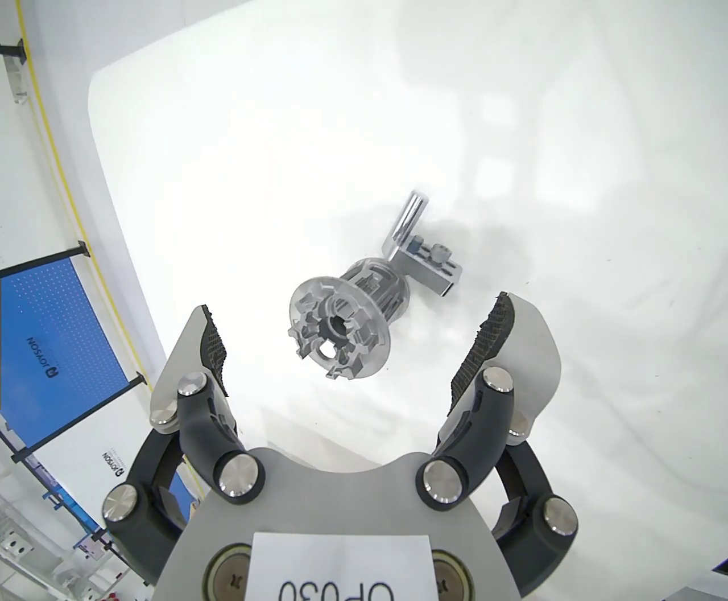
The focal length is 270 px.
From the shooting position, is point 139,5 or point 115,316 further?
point 115,316

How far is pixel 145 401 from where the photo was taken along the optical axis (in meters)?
2.83

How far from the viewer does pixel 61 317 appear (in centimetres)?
209.2

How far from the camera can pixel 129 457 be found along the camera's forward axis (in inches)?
109.23

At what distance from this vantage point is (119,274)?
1932mm

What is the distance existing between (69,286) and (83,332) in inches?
16.33

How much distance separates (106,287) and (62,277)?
0.33 meters

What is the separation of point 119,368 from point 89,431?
0.63 m

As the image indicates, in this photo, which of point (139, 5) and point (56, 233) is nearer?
point (139, 5)

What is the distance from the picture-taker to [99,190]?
5.259 ft

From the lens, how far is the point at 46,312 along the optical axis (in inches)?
78.56

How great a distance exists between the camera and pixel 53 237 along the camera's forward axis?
6.391 feet

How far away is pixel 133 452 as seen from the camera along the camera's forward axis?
280.0cm

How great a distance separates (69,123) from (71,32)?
49.9cm

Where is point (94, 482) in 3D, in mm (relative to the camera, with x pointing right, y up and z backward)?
(-2514, -1919, -2483)

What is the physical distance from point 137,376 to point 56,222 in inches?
62.53

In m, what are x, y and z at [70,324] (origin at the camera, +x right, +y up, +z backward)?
(-2.300, -0.295, -2.152)

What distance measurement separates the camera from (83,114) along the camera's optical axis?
1383 millimetres

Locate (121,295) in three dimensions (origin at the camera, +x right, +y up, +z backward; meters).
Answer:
(-1.751, -0.055, -2.065)

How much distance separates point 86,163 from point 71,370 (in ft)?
5.84
